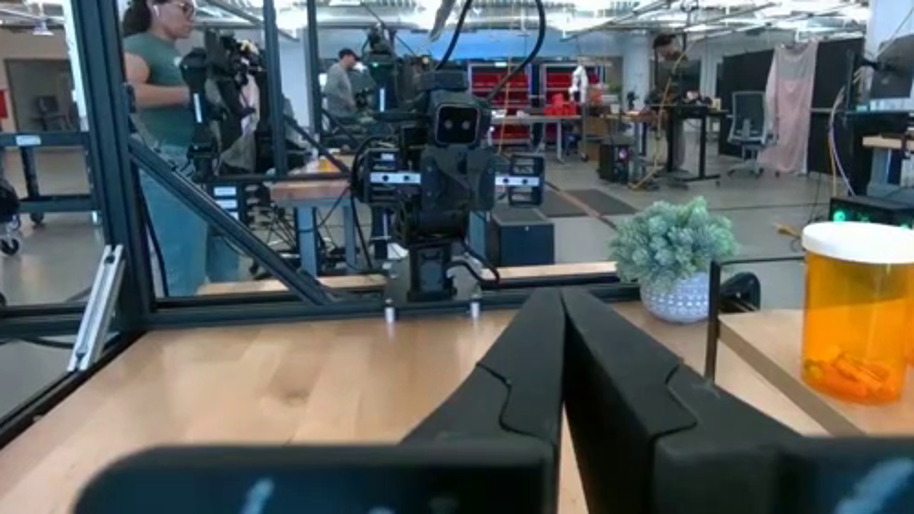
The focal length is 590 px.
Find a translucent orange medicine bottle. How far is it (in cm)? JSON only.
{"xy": [867, 257], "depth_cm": 22.3}
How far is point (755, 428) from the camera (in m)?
0.058
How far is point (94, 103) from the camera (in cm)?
66.4
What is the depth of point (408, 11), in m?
5.197
